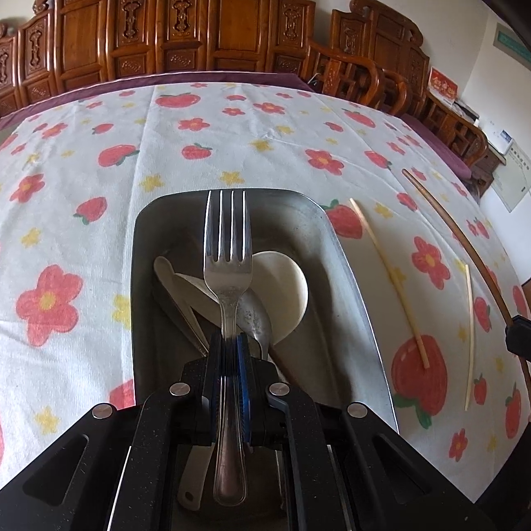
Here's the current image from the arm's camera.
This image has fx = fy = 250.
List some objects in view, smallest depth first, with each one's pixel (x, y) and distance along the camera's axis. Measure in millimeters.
1. silver metal spoon: [253, 317], 143 mm
2. white plastic spoon: [280, 284], 153 mm
3. gray metal tray: [333, 354], 157 mm

